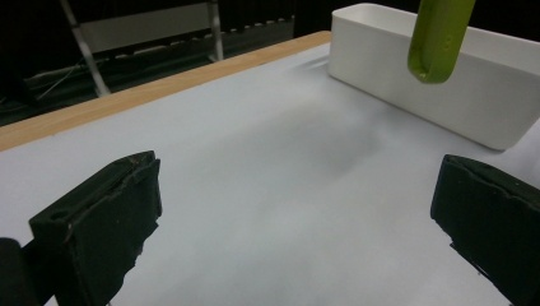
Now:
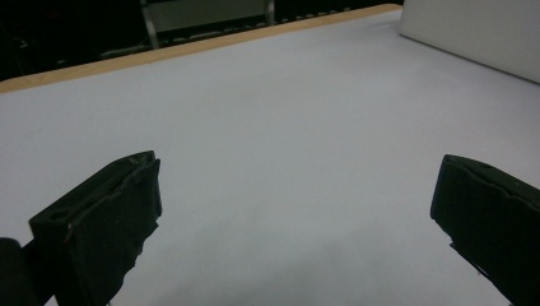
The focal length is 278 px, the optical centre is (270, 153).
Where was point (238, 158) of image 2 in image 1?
[145, 275]
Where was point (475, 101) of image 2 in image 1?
[401, 159]
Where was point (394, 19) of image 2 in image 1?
[326, 55]
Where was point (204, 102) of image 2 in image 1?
hidden
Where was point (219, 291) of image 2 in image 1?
out of view
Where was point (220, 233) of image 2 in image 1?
out of view
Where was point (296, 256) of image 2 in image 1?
out of view
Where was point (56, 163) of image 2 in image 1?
out of view
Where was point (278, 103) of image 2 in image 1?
[198, 184]
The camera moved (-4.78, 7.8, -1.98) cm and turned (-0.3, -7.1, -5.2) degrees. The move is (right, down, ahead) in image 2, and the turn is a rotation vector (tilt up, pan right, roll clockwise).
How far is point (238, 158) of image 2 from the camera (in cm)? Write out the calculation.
In image 1: (145, 275)
Lens distortion: small
Without the rotation = (145, 275) rotated by (0.3, 7.1, 5.2) degrees = (175, 258)
Shift in y = 258 − 158 = 100 px
Pixels from centre = 258 − 153 = 105 px
Depth = (focal length × move down − pixels from centre × move ahead) ÷ shift = (278 × 7.8 − 105 × (-1.98)) ÷ 100 = (2168.4 − (-207.9)) ÷ 100 = 2376.3 ÷ 100 = 23.8 cm
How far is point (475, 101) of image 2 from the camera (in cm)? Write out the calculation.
In image 1: (401, 159)
Lens distortion: small
Without the rotation = (401, 159) rotated by (0.3, 7.1, 5.2) degrees = (445, 172)
Shift in y = 172 − 101 = 71 px
Pixels from centre = 172 − 153 = 19 px
Depth = (focal length × move down − pixels from centre × move ahead) ÷ shift = (278 × 7.8 − 19 × (-1.98)) ÷ 71 = (2168.4 − (-37.62)) ÷ 71 = 2206.02 ÷ 71 = 31.1 cm
